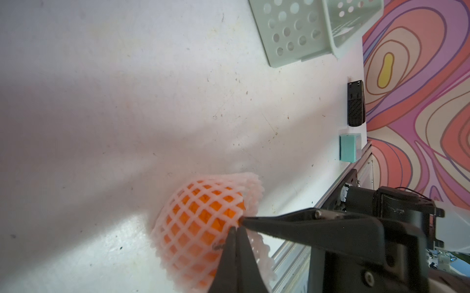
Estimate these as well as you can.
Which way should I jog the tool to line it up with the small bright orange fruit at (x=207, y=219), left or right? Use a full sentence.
The small bright orange fruit at (x=207, y=219) lies to the gripper's left.
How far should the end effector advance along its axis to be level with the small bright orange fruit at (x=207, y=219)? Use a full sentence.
The gripper's remaining advance to be level with the small bright orange fruit at (x=207, y=219) is 0.5 in.
